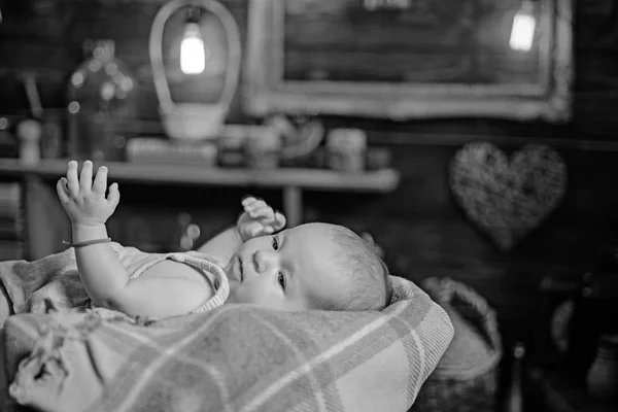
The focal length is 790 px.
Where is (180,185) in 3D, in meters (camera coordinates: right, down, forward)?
(-0.55, -0.09, 3.39)

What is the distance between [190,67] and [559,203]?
156 cm

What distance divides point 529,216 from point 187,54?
1467 mm

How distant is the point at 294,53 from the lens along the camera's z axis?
129 inches

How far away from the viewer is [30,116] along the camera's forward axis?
3.33 metres

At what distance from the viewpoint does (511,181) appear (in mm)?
3154

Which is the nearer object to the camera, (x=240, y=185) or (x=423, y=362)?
(x=423, y=362)

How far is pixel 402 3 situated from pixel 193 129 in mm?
983

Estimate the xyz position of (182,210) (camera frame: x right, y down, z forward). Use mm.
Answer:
(-545, 20, 3420)

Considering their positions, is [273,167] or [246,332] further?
[273,167]

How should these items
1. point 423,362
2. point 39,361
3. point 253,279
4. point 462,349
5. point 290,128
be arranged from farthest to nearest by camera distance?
point 290,128
point 462,349
point 253,279
point 423,362
point 39,361

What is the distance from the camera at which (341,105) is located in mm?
3244

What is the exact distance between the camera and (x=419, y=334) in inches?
46.3

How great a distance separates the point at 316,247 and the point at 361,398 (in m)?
0.37

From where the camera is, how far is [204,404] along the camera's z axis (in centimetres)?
95

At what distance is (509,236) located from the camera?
125 inches

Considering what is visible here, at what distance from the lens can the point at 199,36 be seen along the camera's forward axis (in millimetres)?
2854

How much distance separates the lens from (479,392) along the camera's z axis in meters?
2.69

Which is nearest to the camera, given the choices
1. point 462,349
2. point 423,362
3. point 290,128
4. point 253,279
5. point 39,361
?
point 39,361

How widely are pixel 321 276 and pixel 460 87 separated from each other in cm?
202

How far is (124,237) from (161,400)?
8.46 feet

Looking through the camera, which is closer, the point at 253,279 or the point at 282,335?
the point at 282,335

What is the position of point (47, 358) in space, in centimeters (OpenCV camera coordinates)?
(-32, 19, 97)
